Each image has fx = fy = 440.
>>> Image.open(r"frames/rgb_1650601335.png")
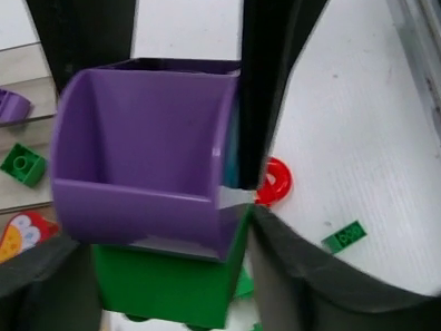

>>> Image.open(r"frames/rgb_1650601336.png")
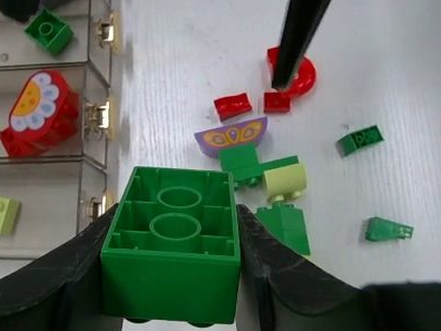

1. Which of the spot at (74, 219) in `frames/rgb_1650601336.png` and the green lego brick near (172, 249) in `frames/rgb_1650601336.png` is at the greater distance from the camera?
spot at (74, 219) in `frames/rgb_1650601336.png`
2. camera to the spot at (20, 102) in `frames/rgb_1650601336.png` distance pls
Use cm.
35.4
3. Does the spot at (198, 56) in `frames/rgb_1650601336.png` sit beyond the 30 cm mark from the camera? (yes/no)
Yes.
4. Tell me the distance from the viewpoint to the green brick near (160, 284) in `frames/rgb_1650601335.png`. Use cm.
10.0
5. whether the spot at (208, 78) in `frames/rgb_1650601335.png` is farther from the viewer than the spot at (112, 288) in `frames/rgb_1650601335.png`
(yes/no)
No.
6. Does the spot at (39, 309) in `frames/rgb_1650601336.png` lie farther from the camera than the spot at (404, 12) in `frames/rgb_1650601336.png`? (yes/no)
No.
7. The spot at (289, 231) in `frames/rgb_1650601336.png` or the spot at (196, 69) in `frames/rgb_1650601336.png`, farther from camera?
spot at (196, 69) in `frames/rgb_1650601336.png`
